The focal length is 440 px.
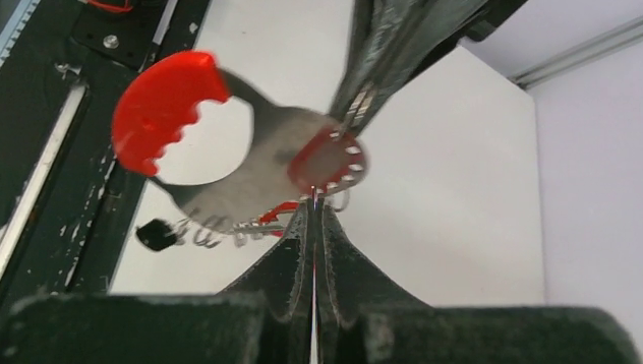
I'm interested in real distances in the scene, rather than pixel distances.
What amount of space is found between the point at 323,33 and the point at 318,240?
22.37 inches

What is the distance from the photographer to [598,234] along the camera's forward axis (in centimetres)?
75.5

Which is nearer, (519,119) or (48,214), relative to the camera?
(48,214)

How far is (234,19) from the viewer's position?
544mm

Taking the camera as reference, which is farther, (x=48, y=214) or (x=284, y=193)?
(x=48, y=214)

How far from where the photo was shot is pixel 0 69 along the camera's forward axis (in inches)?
14.90

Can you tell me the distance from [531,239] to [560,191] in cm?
11.4

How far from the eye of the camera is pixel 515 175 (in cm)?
83.0

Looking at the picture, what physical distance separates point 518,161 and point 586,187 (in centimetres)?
12.4

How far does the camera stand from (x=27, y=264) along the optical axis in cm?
36.4

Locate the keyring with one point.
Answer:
[271, 135]

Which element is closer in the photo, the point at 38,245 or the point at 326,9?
the point at 38,245

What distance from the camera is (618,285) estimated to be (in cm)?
70.6

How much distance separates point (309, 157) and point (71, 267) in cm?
32.1

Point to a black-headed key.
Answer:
(154, 235)

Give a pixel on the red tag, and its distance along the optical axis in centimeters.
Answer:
(328, 161), 15.5 centimeters

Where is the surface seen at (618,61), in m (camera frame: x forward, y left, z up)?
(0.817, -0.563, 0.229)

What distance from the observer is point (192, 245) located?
45.3 centimetres

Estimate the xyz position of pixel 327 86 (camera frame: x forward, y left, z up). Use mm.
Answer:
(609, -8, 133)

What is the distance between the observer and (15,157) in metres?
0.373
